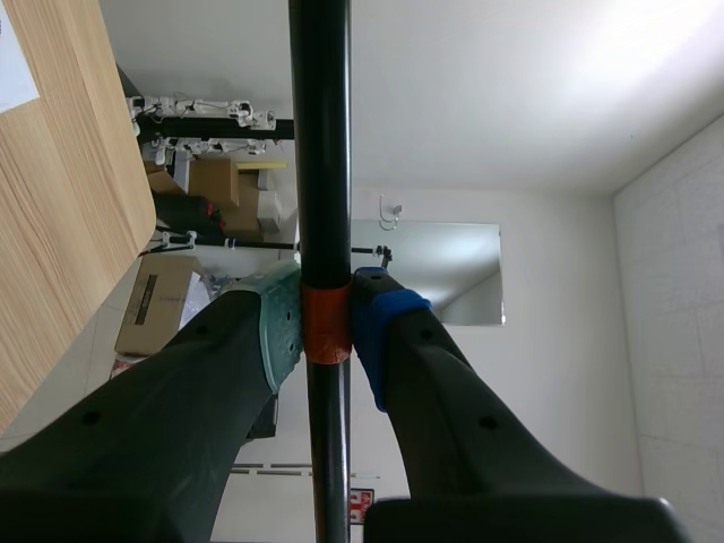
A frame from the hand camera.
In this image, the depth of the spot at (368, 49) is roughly 5.5 feet.
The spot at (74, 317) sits 1.5 feet from the camera.
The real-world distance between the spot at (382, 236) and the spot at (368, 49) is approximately 4.6 feet.
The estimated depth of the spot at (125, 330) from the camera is 6.8 feet.
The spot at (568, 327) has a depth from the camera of 9.0 feet.
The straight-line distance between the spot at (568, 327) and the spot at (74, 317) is 9.0 feet.
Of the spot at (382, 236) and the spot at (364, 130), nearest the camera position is the spot at (364, 130).
